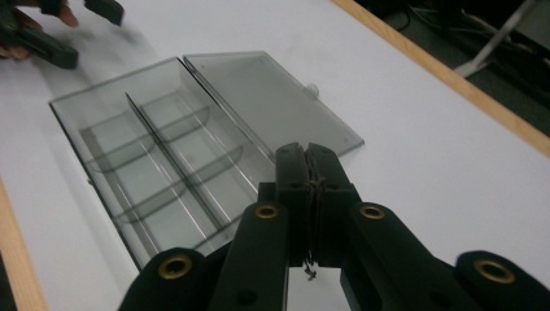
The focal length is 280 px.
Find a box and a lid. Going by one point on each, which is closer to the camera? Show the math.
Box: pixel (161, 169), depth ≈ 26.7 cm
Lid: pixel (273, 103), depth ≈ 33.7 cm
Compare the depths: 26.7 < 33.7
Answer: box
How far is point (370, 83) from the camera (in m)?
0.38
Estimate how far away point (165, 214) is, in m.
0.24
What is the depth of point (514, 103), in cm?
146.6
